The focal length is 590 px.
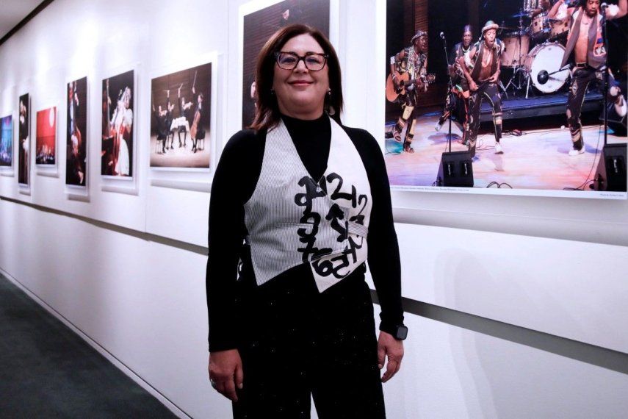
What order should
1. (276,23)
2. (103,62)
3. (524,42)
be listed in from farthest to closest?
(103,62), (276,23), (524,42)

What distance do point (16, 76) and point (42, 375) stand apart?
15.4 feet

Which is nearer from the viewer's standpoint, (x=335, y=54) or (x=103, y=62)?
(x=335, y=54)

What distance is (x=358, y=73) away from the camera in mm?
2252

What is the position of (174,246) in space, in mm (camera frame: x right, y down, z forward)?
(-865, 230, 3662)

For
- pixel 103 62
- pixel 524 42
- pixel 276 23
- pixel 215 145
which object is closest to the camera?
pixel 524 42

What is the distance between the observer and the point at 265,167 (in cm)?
163

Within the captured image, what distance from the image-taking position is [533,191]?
5.29 feet

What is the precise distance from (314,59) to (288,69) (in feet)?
0.27

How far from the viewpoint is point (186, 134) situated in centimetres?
334

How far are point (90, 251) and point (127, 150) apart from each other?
1421 mm

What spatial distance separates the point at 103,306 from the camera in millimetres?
4855

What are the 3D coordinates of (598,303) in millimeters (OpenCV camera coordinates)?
(735, 242, 1525)

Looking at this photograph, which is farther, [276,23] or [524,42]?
[276,23]

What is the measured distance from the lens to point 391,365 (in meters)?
1.76

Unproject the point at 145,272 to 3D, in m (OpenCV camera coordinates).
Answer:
(-1.16, 0.43, 4.07)

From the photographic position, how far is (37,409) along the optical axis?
371 centimetres

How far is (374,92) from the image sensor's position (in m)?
2.16

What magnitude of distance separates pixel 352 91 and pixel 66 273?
177 inches

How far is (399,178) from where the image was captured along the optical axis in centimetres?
202

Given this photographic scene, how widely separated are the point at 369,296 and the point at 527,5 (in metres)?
0.90

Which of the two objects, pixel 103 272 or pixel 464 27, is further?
pixel 103 272

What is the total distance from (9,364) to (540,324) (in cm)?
435
